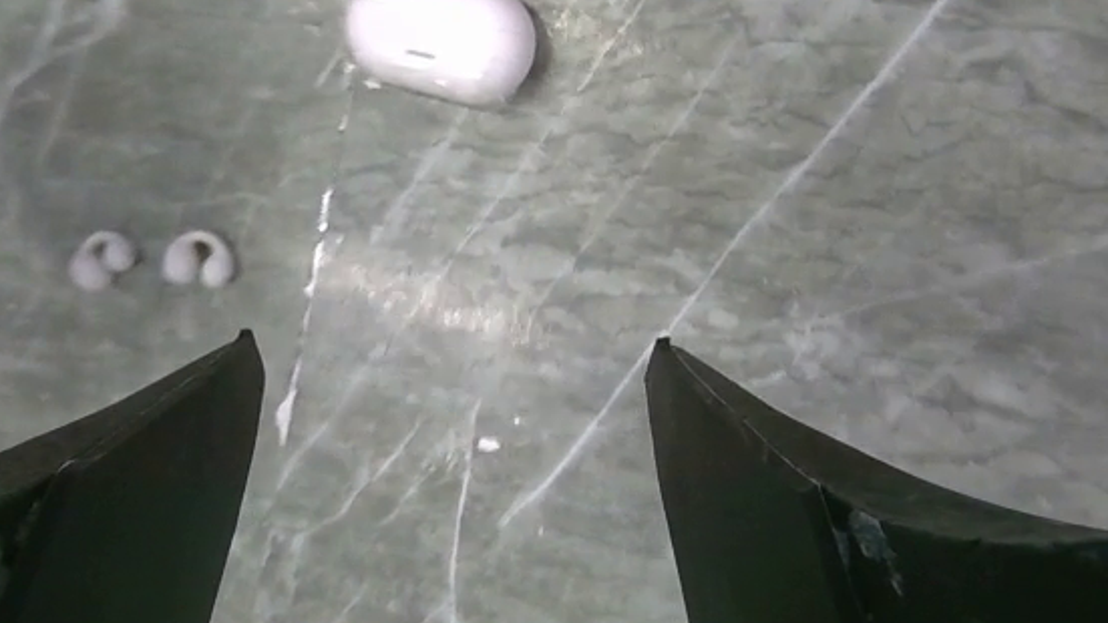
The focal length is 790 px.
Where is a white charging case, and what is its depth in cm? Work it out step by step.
Position in the image: (435, 35)
Opposite edges: (349, 14), (533, 57)
Size in the image = sqrt((533 - 349)**2 + (57 - 14)**2) = 189 px
Actual size ~ 6.6 cm
Depth = focal length * actual size / size in the image = 790 * 6.6 / 189 = 27.6 cm
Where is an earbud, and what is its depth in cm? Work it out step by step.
Position in the image: (198, 252)
Opposite edges: (164, 254), (234, 262)
Size in the image = sqrt((234 - 164)**2 + (262 - 254)**2) = 70 px
Actual size ~ 2.9 cm
Depth = focal length * actual size / size in the image = 790 * 2.9 / 70 = 32.7 cm
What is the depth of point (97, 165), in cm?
33.8
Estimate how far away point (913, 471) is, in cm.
25.6
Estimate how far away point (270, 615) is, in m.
0.34
